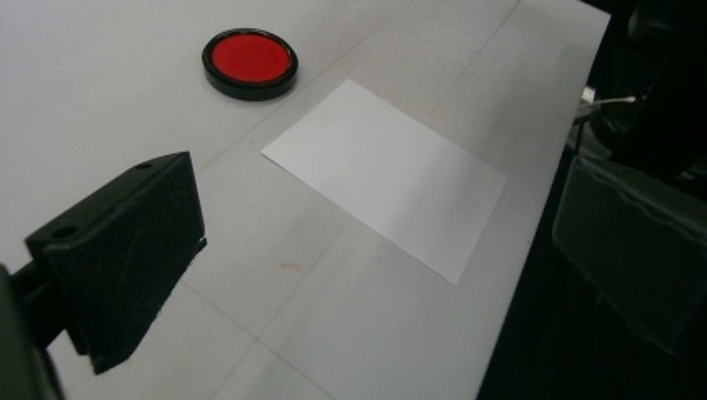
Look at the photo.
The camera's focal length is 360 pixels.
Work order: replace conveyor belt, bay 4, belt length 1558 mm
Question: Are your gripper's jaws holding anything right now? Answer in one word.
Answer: No

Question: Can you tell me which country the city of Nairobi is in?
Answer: Kenya

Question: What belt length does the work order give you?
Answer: 1558 mm

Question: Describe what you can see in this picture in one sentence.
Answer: A blank white sheet and a round black-rimmed red pad, which looks like an ink pad, sit on a pale tabletop between two dark gripper jaws.

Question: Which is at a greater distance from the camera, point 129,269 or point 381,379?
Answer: point 381,379

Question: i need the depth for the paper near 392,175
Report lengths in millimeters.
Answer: approximately 252 mm

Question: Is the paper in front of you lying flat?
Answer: Yes, it's lying flat.

